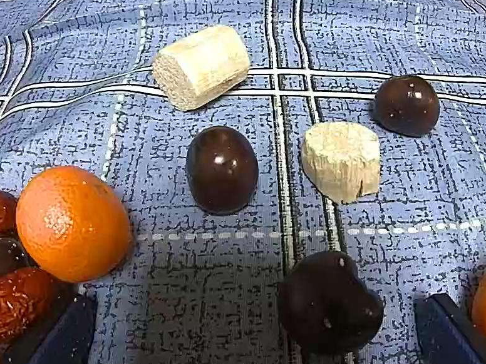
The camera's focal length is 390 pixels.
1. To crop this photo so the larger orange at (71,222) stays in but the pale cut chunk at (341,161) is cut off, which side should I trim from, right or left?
right
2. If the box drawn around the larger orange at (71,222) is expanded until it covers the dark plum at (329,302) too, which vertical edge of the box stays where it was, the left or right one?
left
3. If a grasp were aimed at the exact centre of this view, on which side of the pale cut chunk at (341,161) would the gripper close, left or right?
left
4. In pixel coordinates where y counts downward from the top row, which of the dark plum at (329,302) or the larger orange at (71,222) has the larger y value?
the dark plum
